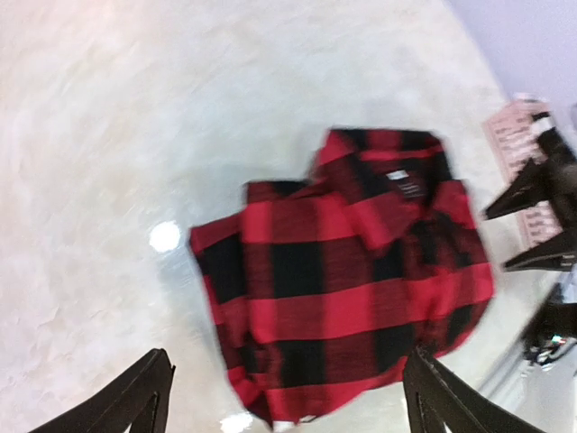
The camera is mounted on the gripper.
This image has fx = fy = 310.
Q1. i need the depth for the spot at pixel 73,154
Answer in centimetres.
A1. About 20.9 centimetres from the camera.

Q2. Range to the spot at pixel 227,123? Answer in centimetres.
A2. The spot at pixel 227,123 sits about 26.4 centimetres away.

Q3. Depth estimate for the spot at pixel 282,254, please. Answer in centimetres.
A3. Approximately 20.2 centimetres.

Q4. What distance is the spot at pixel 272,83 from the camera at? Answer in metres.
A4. That's 0.291 metres.

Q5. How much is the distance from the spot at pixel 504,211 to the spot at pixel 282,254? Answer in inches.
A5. I get 9.0 inches.

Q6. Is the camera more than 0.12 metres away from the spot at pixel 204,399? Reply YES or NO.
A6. YES

